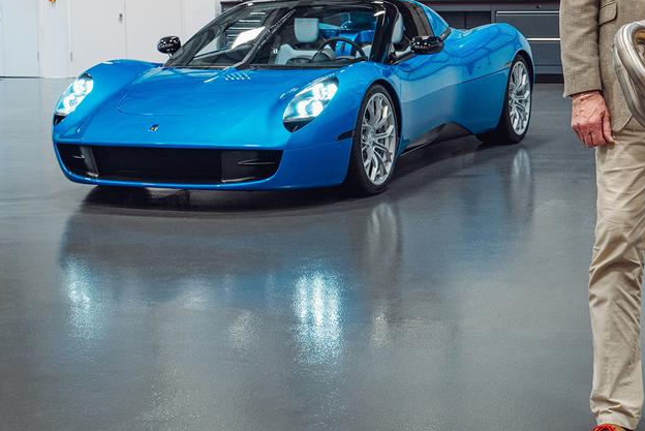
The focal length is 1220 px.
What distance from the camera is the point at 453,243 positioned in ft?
16.8

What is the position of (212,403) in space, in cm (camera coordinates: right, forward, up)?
(-28, 325, -48)

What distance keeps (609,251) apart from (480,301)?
1528 mm

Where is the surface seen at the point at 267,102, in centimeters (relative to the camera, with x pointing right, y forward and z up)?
(-27, 602, 55)

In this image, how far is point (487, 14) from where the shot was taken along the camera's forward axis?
1408 centimetres

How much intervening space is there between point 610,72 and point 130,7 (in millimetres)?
14590

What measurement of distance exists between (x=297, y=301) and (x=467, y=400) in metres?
1.21

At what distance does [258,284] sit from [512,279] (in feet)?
3.02

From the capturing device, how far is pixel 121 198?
6.51m

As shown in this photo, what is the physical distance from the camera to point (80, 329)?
13.2 ft

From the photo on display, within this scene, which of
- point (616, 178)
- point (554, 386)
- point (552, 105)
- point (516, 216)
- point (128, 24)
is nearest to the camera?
point (616, 178)

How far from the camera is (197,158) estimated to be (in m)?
5.98

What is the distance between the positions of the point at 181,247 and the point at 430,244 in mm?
1040

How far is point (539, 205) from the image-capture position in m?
5.93

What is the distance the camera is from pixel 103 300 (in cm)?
439

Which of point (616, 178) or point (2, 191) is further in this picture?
point (2, 191)

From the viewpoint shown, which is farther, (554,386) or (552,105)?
(552,105)

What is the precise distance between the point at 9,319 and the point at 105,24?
1316cm

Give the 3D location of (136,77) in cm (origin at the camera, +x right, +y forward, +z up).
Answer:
(-99, 672, 75)

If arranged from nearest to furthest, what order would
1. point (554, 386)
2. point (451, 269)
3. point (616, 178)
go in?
point (616, 178), point (554, 386), point (451, 269)

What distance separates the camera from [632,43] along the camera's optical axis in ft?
6.80

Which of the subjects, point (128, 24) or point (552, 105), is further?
point (128, 24)

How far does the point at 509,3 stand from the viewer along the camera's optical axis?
1382cm
